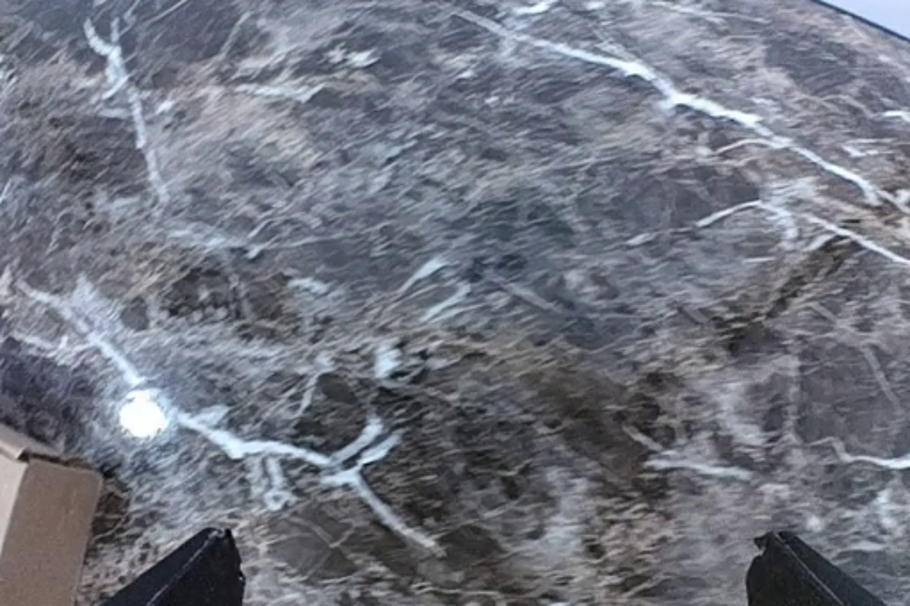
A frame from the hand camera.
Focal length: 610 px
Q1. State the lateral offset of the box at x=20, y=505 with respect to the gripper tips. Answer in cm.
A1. left: 16.2

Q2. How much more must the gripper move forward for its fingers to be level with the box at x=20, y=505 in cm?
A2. 4.0

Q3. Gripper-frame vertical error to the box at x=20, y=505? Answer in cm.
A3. down: 5.2

